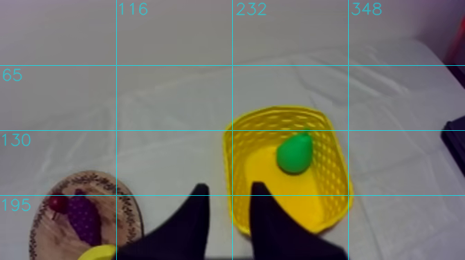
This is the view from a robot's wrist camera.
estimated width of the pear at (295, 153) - 63 millimetres.
